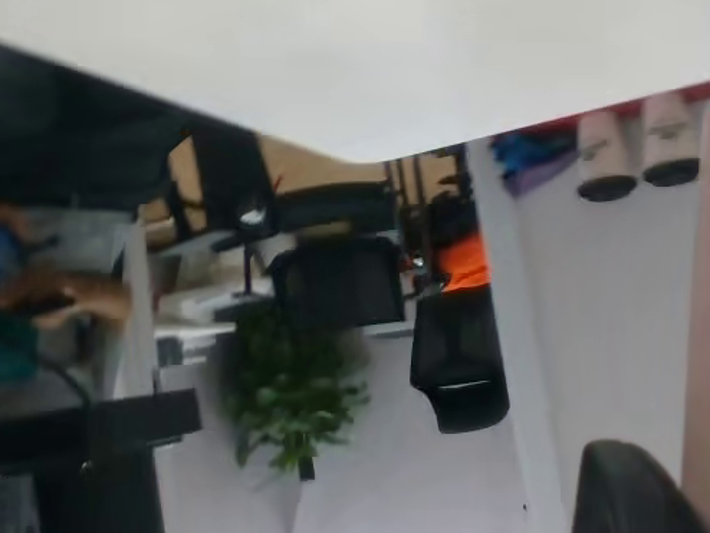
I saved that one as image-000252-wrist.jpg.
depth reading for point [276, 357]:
12.4 ft
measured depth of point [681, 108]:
4.2 ft
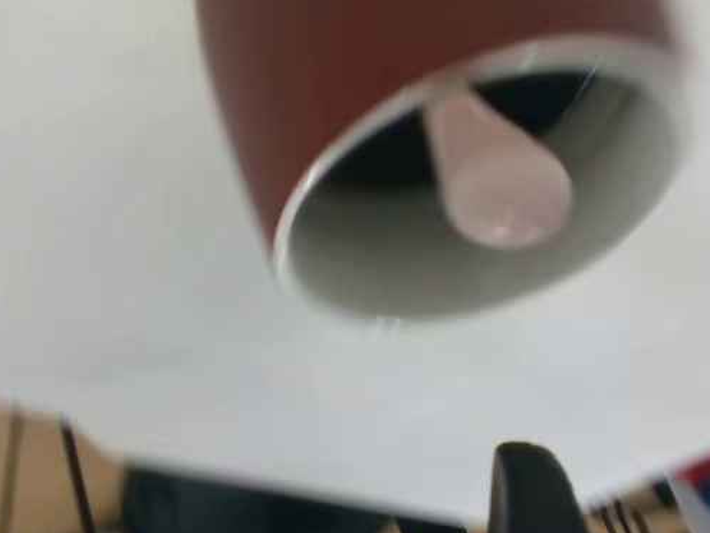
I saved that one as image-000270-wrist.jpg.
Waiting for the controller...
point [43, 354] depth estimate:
1.1 ft
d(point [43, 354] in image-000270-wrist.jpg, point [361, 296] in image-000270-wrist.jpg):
0.7 ft
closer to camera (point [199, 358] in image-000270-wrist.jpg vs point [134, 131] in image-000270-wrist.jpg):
point [134, 131] in image-000270-wrist.jpg
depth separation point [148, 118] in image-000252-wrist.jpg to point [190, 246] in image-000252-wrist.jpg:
1.2 ft
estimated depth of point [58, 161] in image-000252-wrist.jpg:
3.9 ft
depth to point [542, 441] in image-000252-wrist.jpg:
4.7 ft
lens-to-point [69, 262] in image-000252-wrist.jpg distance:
4.2 ft
